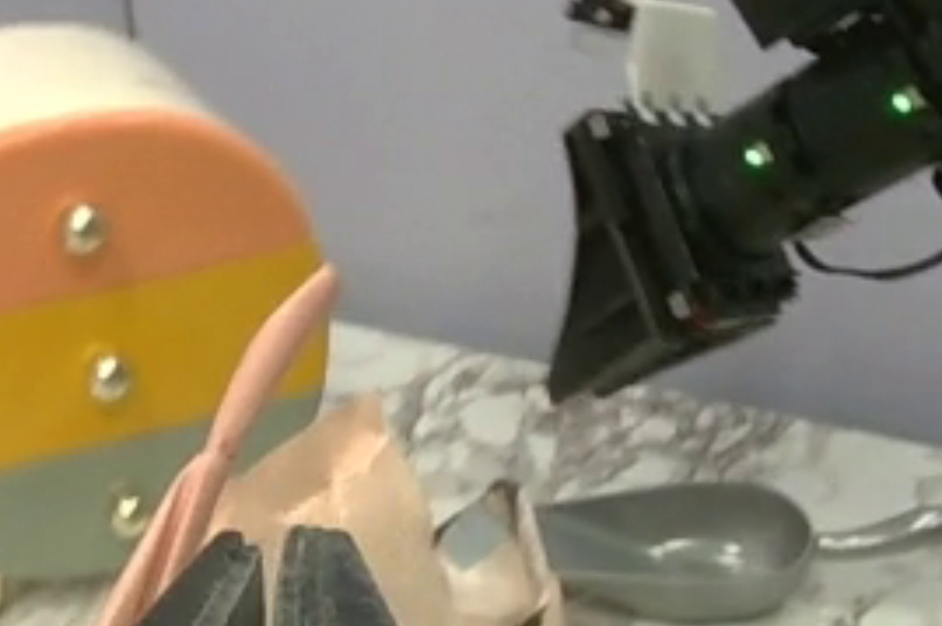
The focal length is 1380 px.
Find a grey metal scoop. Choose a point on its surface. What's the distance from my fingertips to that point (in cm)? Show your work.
Where the fingertips would meet: pixel (271, 560), depth ≈ 14.9 cm
Grey metal scoop: pixel (695, 547), depth ≈ 69.3 cm
Ahead = object depth − fingertip depth = 69.3 − 14.9 = 54.4 cm
Right of the fingertips ≈ 18.7 cm
Down from the fingertips ≈ 6.1 cm
Total distance = √(ahead² + right² + down²) = √(54.4² + 18.7² + 6.1²) = 57.8 cm
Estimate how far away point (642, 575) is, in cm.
68.0
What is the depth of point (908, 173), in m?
0.486
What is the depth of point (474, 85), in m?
0.857
